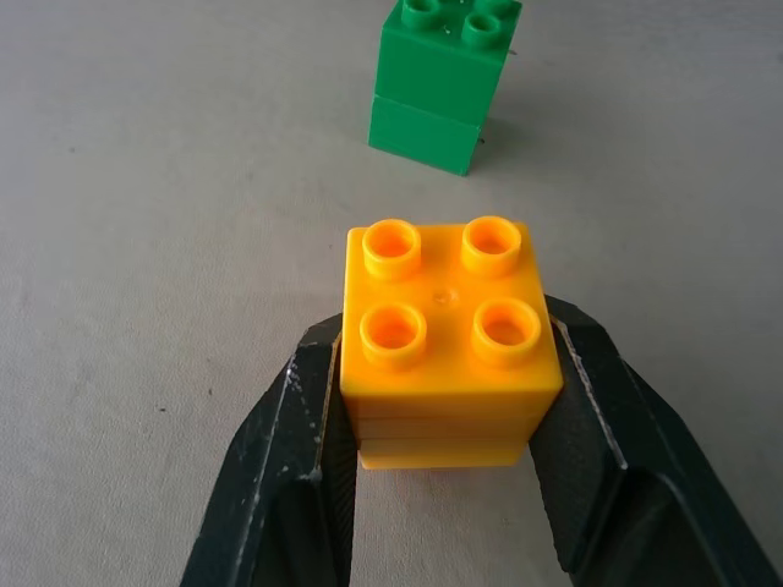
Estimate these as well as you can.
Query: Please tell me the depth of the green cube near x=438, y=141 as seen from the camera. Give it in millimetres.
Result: 139 mm
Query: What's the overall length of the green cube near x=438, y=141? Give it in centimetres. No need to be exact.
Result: 3 cm
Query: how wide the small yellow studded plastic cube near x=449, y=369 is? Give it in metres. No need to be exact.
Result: 0.03 m
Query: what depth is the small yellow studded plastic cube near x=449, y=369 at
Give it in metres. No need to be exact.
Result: 0.07 m
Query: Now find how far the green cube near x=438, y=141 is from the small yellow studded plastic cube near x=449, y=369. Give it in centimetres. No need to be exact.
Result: 9 cm
